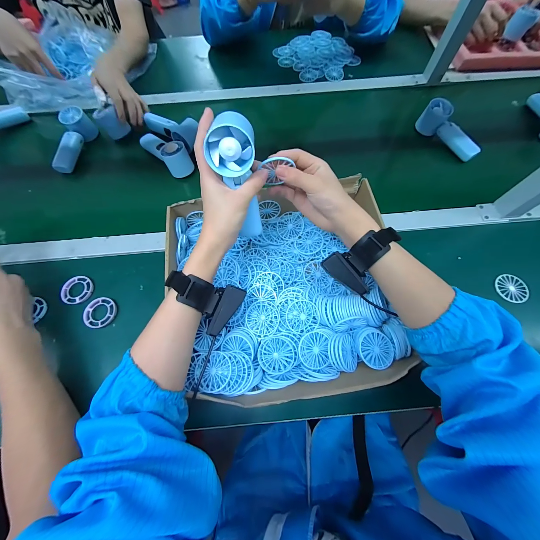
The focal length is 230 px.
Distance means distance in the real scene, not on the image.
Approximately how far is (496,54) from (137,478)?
107.6cm

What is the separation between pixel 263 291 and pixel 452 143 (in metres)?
0.54

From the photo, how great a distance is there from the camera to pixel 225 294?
0.995 feet

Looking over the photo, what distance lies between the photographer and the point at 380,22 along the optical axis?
0.59 m

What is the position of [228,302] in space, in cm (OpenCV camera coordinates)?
(-5.4, 4.3, 30.6)

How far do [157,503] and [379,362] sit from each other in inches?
11.14

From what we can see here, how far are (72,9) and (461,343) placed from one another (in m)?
1.30

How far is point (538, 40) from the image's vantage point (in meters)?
0.61

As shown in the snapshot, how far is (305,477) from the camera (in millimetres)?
382

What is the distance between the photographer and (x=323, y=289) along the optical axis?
389mm

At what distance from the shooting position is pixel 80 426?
223 millimetres

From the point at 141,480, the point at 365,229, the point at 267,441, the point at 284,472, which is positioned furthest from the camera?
the point at 267,441

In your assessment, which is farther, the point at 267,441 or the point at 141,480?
the point at 267,441

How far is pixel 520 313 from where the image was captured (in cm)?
38.6

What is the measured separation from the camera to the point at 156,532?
16.7 centimetres

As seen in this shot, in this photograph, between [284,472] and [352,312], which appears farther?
[284,472]

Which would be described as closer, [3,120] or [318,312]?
[318,312]

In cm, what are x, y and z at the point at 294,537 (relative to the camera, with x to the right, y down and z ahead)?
(2.3, 24.8, 21.8)

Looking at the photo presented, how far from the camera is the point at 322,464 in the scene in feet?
1.28

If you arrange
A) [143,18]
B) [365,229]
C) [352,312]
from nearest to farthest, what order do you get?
[365,229]
[352,312]
[143,18]

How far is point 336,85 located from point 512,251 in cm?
58.0

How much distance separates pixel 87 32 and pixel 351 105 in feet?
2.56

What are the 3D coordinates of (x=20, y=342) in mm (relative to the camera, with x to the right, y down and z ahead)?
(-343, 99, 325)
